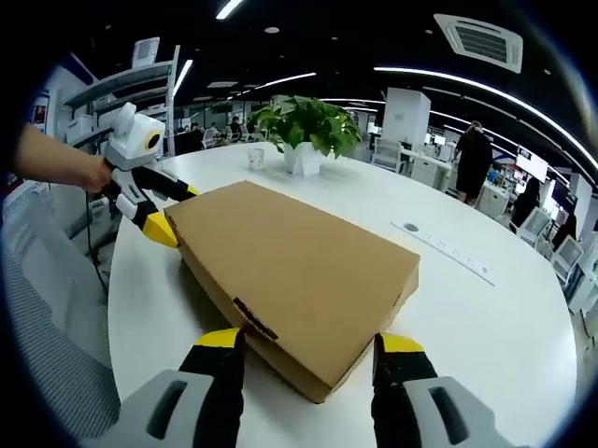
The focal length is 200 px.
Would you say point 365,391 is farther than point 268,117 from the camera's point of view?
No

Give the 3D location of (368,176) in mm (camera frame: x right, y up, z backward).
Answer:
(265, 277, -797)

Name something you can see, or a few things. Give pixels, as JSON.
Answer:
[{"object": "grey chair", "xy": [47, 308]}]

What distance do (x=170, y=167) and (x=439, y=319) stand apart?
1.268 m

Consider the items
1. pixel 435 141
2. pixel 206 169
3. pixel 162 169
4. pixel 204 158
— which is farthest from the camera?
pixel 435 141

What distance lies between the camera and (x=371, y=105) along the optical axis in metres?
4.931

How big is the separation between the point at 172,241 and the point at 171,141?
206.2 centimetres

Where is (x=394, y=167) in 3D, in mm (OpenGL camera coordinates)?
(1426, 1194, -2846)

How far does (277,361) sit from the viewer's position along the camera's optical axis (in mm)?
103

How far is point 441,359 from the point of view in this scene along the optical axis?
0.529 feet

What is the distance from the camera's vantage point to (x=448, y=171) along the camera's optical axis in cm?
232.8

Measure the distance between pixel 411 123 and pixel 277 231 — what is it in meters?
5.696

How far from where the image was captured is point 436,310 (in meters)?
0.227

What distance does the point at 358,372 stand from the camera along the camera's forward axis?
0.524 ft

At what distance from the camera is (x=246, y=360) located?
6.43 inches

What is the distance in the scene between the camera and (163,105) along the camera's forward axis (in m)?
1.879

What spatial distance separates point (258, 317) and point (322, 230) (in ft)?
0.361

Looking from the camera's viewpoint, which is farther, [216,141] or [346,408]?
[216,141]
